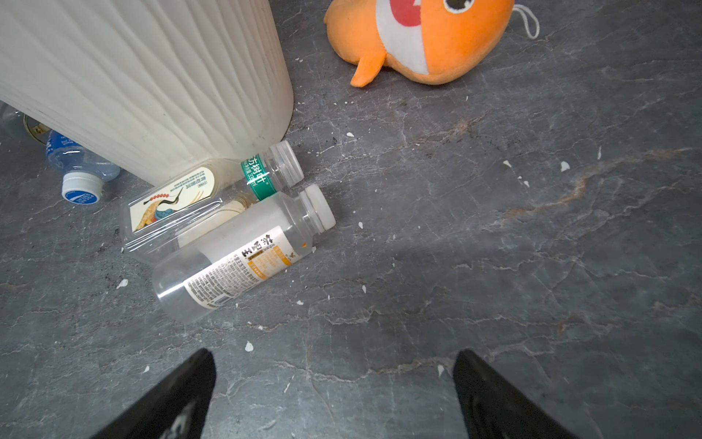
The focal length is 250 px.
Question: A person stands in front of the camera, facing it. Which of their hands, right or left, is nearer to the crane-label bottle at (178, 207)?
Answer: right

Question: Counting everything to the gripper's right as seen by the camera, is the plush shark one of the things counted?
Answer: yes

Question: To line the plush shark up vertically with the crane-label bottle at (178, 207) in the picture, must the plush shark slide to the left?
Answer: yes

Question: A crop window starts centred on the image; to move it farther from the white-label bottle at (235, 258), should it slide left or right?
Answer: right

